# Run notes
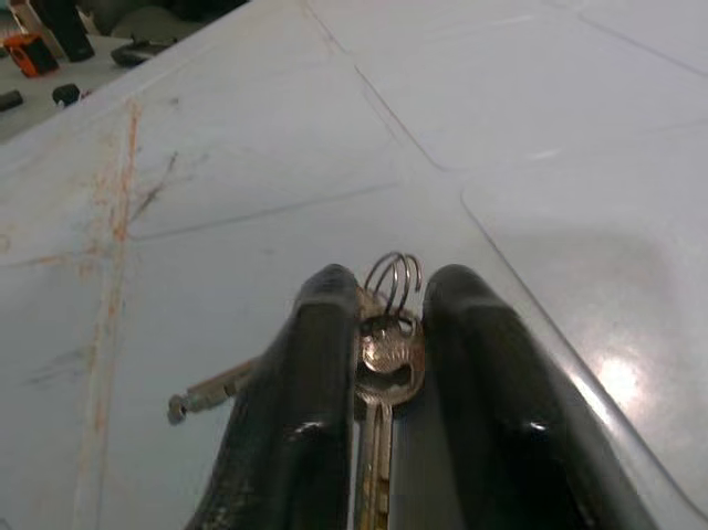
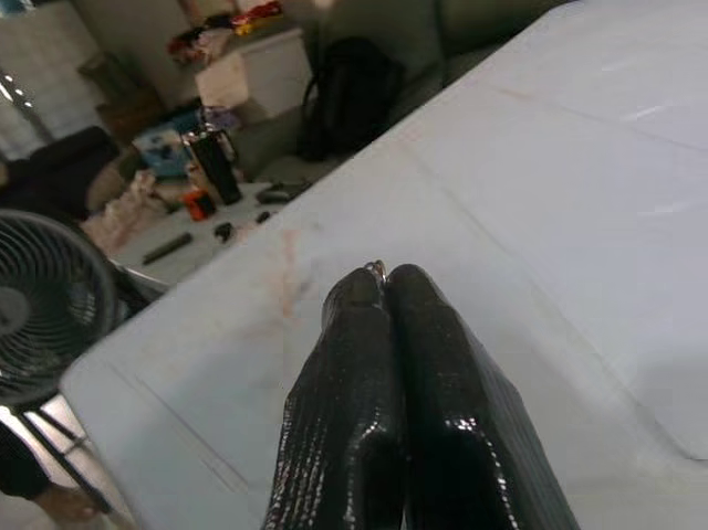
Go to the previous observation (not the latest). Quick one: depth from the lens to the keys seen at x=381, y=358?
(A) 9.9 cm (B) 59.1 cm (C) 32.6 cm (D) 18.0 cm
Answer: (A)
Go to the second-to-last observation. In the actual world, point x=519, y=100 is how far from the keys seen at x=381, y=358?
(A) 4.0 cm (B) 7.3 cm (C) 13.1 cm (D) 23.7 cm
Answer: (C)
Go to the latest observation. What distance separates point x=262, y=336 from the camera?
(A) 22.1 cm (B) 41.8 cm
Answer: (A)
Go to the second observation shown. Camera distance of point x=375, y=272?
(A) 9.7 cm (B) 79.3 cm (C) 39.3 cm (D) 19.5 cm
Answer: (A)
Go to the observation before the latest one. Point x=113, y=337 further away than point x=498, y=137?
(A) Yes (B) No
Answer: (B)
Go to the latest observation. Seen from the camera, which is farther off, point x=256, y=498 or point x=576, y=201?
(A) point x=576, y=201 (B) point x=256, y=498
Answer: (A)
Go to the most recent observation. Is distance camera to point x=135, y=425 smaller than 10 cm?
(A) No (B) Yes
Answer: (A)
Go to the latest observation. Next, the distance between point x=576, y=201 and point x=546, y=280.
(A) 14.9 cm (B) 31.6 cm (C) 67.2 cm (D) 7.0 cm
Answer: (D)
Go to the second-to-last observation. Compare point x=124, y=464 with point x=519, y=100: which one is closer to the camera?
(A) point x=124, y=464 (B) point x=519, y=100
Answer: (A)
